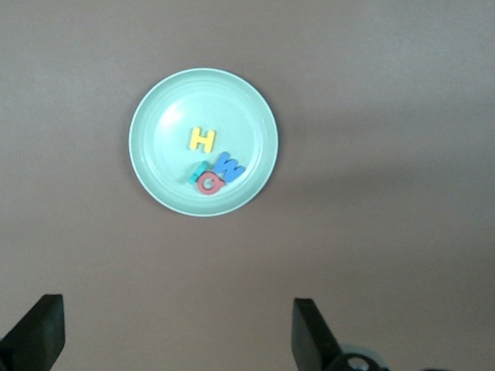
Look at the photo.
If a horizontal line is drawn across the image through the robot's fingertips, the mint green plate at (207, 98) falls above it.
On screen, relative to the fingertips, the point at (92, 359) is lower.
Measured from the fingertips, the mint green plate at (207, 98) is 40.1 centimeters away.
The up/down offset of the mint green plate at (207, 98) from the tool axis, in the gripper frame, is 12.8 centimeters up.
